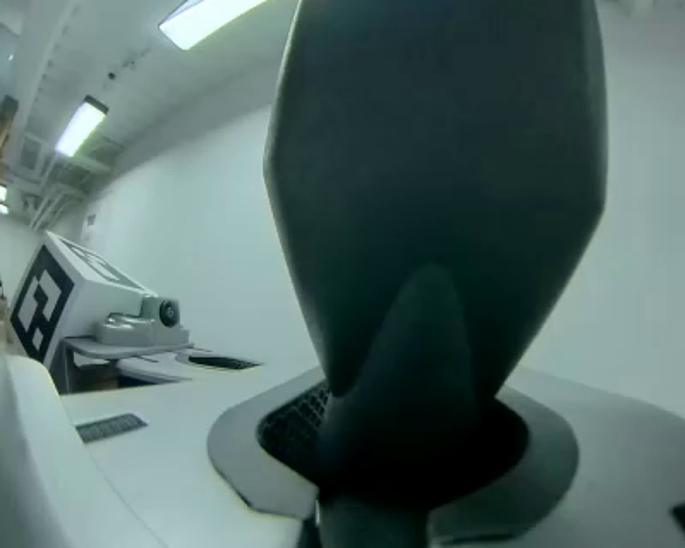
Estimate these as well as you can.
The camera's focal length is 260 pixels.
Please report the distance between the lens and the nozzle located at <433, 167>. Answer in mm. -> It's 47 millimetres away.
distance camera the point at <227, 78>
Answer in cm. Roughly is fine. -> About 134 centimetres.
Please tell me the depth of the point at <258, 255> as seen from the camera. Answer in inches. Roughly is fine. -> 47 inches from the camera.
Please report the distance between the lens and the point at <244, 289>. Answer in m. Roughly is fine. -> 1.23 metres, roughly.
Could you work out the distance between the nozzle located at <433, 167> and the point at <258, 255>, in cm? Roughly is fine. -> Straight line: 122 centimetres.
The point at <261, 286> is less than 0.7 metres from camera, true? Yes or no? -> No.
